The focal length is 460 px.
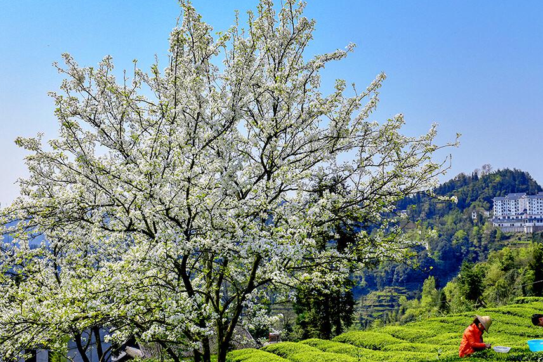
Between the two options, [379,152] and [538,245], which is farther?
[538,245]

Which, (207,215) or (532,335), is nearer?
(207,215)

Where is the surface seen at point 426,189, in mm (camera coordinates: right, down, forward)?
(3338, 192, 9652)

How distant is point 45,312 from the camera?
8.17 meters

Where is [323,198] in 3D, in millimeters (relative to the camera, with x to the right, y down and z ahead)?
(1053, 358, 9070)

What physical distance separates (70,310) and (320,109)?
6109 mm

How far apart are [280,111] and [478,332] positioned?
652cm

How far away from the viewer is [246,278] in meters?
10.2

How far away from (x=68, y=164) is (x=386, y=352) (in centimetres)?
1069

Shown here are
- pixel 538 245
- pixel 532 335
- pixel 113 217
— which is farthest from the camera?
pixel 538 245

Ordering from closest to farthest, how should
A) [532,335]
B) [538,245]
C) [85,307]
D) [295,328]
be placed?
[85,307] → [532,335] → [295,328] → [538,245]

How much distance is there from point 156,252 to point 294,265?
264 cm

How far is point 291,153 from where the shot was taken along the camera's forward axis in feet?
32.2

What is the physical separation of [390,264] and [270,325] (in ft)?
12.0

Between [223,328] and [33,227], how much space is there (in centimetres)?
455

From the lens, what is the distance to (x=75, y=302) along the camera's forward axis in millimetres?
8265

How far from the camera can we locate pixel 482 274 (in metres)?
50.5

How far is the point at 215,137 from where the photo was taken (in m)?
9.16

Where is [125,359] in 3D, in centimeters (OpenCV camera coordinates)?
(-1372, 1692, 4299)

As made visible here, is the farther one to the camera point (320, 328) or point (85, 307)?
point (320, 328)

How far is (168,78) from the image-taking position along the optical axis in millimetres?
9180

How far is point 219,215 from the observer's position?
8929mm

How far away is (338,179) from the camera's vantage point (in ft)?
32.7
